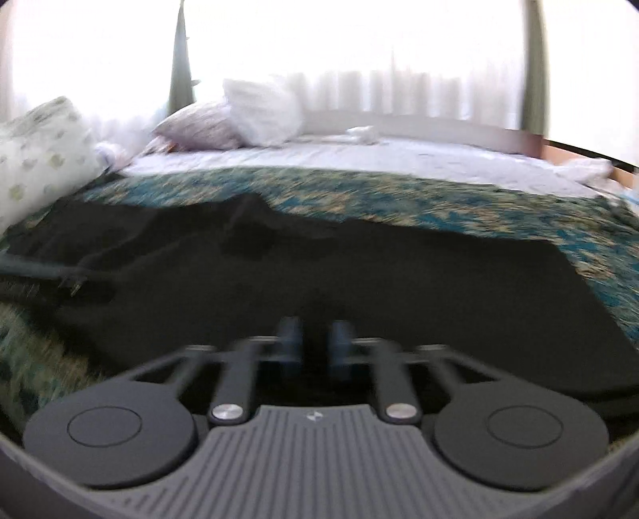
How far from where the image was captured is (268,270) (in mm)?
212

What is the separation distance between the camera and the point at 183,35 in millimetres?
1362

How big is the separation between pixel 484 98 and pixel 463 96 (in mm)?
135

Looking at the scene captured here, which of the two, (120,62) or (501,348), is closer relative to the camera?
(501,348)

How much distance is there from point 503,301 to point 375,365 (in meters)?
0.143

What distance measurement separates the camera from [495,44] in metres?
1.178

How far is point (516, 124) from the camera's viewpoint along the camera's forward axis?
135.3 cm

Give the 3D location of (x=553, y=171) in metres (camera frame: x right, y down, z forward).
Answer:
(0.846, -0.312, 0.795)

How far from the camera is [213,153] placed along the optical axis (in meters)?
1.017

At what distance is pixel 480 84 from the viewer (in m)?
1.323

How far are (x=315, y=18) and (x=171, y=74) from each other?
93.8cm

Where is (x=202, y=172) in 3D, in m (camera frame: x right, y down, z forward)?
(-0.277, -0.204, 0.662)

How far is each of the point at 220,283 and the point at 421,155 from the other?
3.051 feet

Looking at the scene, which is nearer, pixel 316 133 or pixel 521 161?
pixel 521 161

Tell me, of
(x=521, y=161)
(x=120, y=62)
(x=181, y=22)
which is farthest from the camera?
(x=181, y=22)

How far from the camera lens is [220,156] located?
93.6 centimetres

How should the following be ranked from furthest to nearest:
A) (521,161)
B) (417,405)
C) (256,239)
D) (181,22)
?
(181,22) → (521,161) → (256,239) → (417,405)

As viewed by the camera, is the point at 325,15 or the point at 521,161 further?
the point at 325,15

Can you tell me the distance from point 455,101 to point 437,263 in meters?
1.651

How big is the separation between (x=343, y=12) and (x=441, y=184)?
1.458 m

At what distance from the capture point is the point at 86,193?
58.9 centimetres

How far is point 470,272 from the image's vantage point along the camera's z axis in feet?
0.662

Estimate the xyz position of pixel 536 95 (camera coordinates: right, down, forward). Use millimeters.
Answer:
(1264, -938, 1190)
